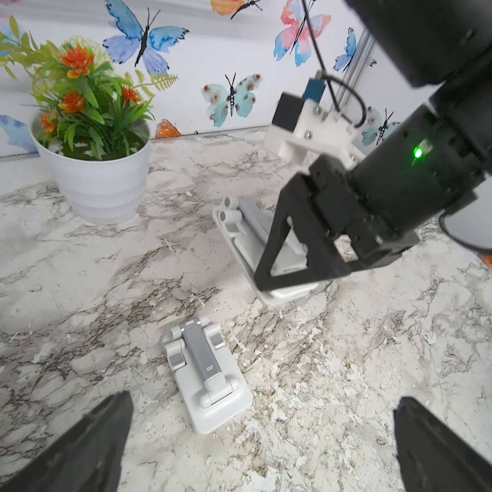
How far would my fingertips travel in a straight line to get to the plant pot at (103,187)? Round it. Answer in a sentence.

The plant pot at (103,187) is 33 centimeters away.

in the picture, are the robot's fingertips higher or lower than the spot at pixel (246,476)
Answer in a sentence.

The robot's fingertips are higher in the picture.

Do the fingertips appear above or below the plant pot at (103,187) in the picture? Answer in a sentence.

The fingertips appear below the plant pot at (103,187) in the picture.

